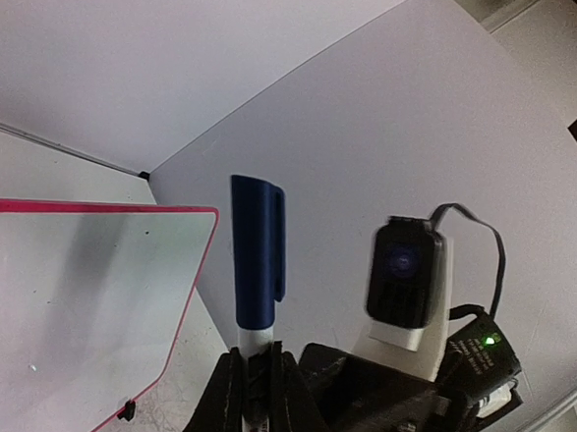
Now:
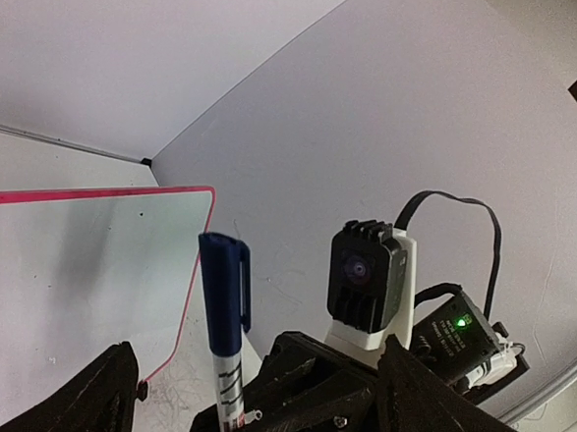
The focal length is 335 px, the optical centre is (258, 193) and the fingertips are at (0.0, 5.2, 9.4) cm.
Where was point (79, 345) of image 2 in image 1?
[70, 359]
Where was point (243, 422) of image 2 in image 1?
out of view
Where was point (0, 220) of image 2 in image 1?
[3, 229]
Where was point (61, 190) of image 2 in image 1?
[68, 203]
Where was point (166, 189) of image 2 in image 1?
[173, 209]
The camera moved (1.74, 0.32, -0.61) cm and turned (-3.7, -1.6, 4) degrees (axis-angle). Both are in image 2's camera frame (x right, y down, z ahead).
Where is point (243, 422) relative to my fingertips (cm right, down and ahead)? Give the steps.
Match in image 1: out of view, so can't triangulate
Depth ~ 11.1 cm
Right of the camera ~ -0.6 cm
Down from the camera ~ 9.1 cm
Offset = (right, down, depth) - fingertips = (-0.6, 9.1, 11.1) - (0.0, 5.2, 9.4) = (-0.6, 3.9, 1.7) cm
Is that point where the fingertips would close? no
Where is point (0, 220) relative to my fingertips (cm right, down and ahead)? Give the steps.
Match in image 1: (3, 229)
Lens distortion: too large to triangulate
Depth ~ 14.8 cm
Right of the camera ~ -14.4 cm
Down from the camera ~ 1.5 cm
Offset = (right, down, depth) - fingertips = (-14.4, 1.5, 14.8) - (0.0, 5.2, 9.4) = (-14.4, -3.7, 5.4) cm
Is that point where the fingertips would close? no
